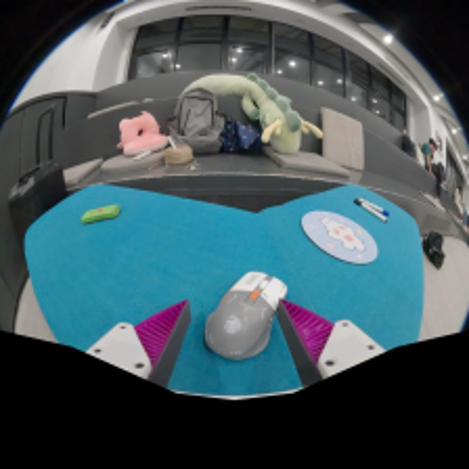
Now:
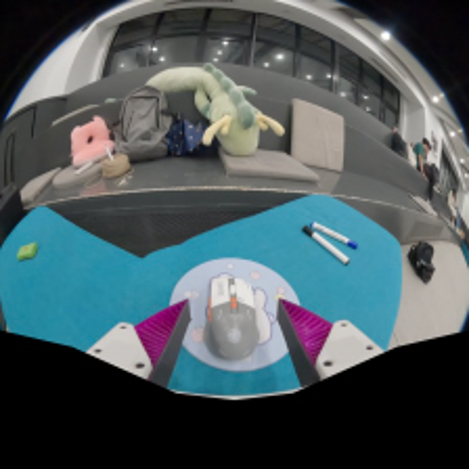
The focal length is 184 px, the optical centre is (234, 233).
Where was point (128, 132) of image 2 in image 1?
[186, 128]
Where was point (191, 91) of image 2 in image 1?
[238, 96]
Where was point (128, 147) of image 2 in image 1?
[188, 140]
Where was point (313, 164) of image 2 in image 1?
[340, 163]
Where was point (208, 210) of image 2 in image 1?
[274, 193]
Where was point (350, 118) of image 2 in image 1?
[366, 122]
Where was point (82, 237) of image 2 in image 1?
[183, 200]
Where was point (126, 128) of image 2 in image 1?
[183, 124]
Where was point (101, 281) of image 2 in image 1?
[232, 224]
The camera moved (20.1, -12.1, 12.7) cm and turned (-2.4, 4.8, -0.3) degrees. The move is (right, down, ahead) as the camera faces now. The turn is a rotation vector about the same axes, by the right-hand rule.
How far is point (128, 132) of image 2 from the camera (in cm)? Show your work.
In image 1: (186, 128)
Lens distortion: too large to triangulate
Depth by eye ~ 71.8 cm
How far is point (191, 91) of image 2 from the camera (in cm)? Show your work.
In image 1: (238, 96)
Lens distortion: too large to triangulate
Depth by eye ~ 79.4 cm
